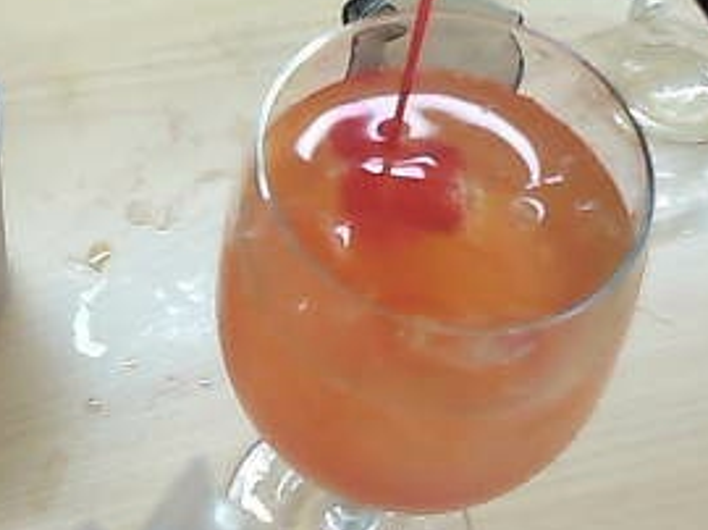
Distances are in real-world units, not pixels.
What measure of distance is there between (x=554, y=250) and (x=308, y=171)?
1.74 inches

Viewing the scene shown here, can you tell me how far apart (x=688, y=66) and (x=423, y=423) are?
0.31 m

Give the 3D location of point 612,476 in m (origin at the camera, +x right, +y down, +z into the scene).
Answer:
(0.078, 0.064, 0.388)

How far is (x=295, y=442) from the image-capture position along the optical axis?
22.3cm

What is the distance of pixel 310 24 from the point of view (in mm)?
466

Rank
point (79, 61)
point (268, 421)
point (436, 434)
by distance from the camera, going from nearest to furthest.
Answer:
point (436, 434) → point (268, 421) → point (79, 61)

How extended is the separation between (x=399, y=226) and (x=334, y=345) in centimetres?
2.6

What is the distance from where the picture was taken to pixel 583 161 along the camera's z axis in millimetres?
217

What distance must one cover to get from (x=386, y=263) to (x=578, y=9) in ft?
1.00

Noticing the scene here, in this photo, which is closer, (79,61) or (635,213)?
(635,213)

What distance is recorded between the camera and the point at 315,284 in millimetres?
195

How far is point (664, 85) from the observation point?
1.523ft

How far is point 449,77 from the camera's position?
224mm

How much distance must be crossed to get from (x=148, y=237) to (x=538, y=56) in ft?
0.73

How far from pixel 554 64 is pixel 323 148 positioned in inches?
1.76

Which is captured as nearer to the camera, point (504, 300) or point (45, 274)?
point (504, 300)

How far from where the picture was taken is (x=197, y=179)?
16.76 inches

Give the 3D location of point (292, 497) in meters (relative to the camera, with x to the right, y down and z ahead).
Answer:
(-0.019, 0.070, 0.372)

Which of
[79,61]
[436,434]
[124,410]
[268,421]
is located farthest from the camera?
[79,61]

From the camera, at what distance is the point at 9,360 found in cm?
38.5

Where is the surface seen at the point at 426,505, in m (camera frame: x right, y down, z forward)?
(0.013, 0.043, 0.226)

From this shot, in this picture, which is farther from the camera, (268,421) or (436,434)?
(268,421)

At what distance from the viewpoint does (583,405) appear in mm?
220
